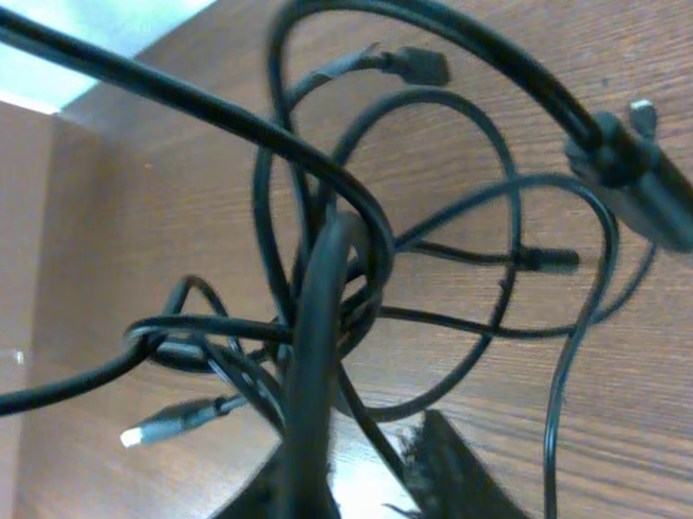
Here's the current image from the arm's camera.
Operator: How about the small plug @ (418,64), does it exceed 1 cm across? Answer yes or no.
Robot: yes
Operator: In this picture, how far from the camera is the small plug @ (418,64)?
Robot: 32.4 cm
